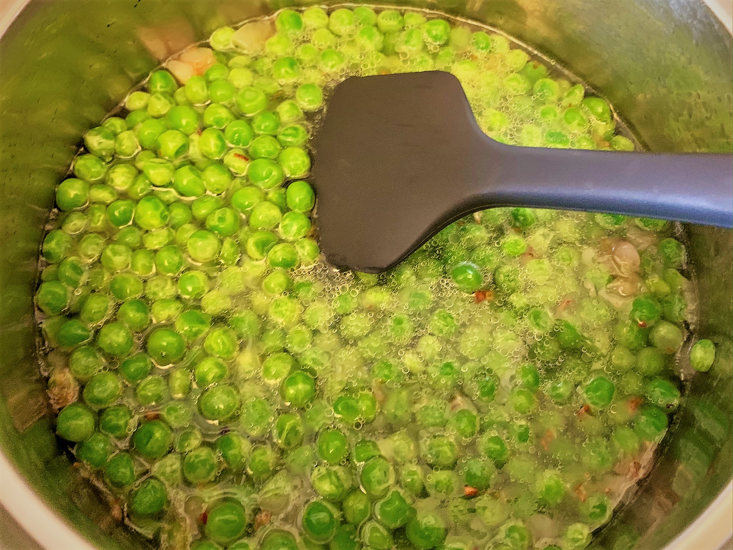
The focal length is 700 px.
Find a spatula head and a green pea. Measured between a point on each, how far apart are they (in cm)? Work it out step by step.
Spatula head: at (393, 166), depth ~ 17.1 cm
Green pea: at (226, 521), depth ~ 15.8 cm
Offset across the image ~ 9.0 cm
Depth offset = 17.1 - 15.8 = 1.3 cm
Distance = sqrt(offset across the image**2 + depth offset**2) = sqrt(9.0**2 + 1.3**2) = 9.1 cm
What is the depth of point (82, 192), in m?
0.183
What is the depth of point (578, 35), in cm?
20.1
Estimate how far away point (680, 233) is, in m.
0.193
